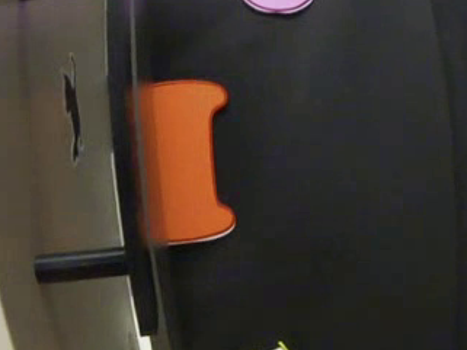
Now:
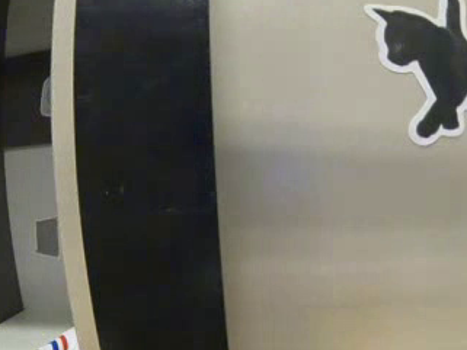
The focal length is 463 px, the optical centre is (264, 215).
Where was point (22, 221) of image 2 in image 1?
out of view
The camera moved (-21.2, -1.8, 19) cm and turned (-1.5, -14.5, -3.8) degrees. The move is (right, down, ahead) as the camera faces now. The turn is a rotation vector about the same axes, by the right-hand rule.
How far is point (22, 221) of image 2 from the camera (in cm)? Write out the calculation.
Same point in image 1: out of view, so can't triangulate
Estimated depth ≈ 48.0 cm
